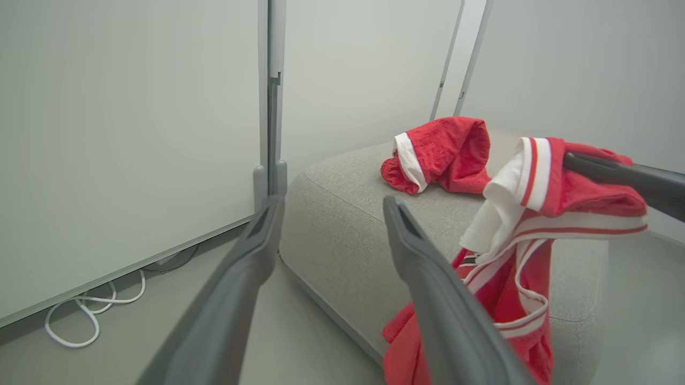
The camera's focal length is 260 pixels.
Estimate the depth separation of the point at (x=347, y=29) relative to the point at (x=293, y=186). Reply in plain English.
About 24.1 cm.

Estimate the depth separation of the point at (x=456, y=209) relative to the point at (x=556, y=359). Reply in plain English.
About 14.3 cm.

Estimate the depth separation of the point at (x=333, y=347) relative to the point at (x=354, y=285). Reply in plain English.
About 11.9 cm.

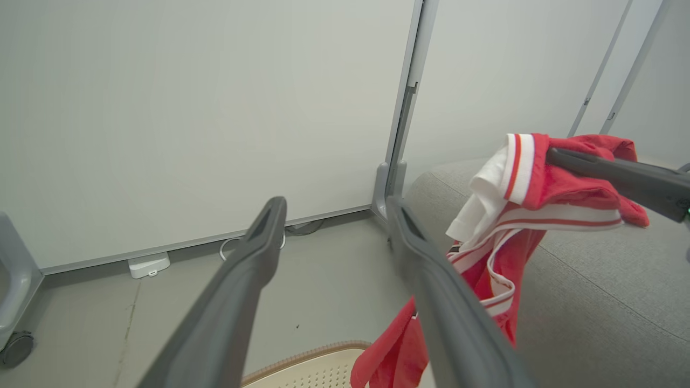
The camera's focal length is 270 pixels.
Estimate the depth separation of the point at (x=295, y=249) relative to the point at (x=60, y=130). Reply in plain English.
About 34.2 cm.

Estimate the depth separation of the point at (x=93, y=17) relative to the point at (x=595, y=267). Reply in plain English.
About 8.0 cm.

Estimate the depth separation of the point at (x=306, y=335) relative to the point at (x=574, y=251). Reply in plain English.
About 21.0 cm.

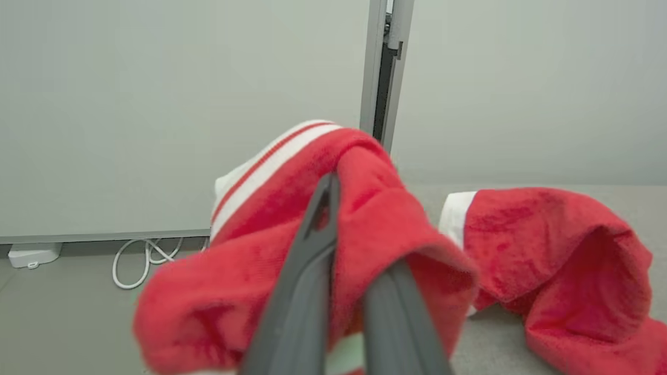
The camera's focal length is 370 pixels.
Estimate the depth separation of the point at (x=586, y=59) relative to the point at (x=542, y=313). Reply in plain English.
About 42.0 cm.

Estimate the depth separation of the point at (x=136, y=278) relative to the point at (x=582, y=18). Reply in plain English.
About 16.8 cm.

